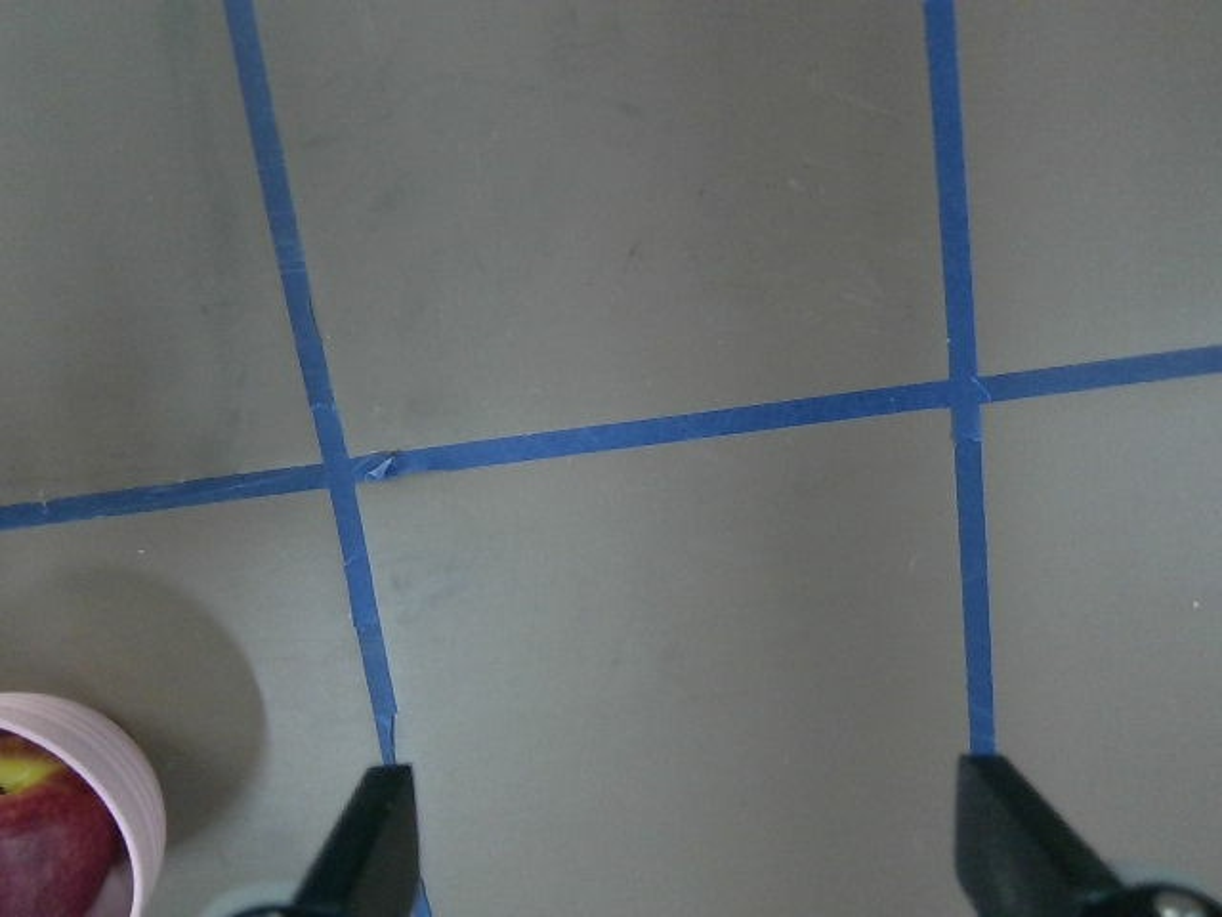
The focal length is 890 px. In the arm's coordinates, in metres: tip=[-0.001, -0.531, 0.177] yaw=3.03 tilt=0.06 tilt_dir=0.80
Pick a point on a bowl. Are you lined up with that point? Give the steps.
Bowl: at (58, 725)
Where the gripper would land: (666, 542)
Gap right in the image ≈ -0.225 m
Gap up in the image ≈ -0.058 m
Image right, in the arm's axes = (cos(yaw), sin(yaw)) = (cos(3.03), sin(3.03)) = (-0.994, 0.111)
Image up, in the arm's axes = (-sin(yaw), cos(yaw)) = (-0.111, -0.994)
Move = gap right × image right + gap up × image up = -0.225 × (-0.994, 0.111) + (-0.058) × (-0.111, -0.994) = (0.230, 0.033) m
Goal = tip + move = (-0.001, -0.531) + (0.230, 0.033) = (0.229, -0.498) m
Distance to move = √(0.230² + 0.033²) = 0.232 m
Lined up (within 0.02 m)? 0.232 ≥ 0.02, so no
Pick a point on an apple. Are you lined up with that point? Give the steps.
Apple: at (62, 845)
Where the gripper would land: (666, 542)
Gap right in the image ≈ -0.221 m
Gap up in the image ≈ -0.099 m
Image right, in the arm's axes = (cos(yaw), sin(yaw)) = (cos(3.03), sin(3.03)) = (-0.994, 0.111)
Image up, in the arm's axes = (-sin(yaw), cos(yaw)) = (-0.111, -0.994)
Move = gap right × image right + gap up × image up = -0.221 × (-0.994, 0.111) + (-0.099) × (-0.111, -0.994) = (0.231, 0.074) m
Goal = tip + move = (-0.001, -0.531) + (0.231, 0.074) = (0.230, -0.457) m
Distance to move = √(0.231² + 0.074²) = 0.243 m
Lined up (within 0.02 m)? 0.243 ≥ 0.02, so no
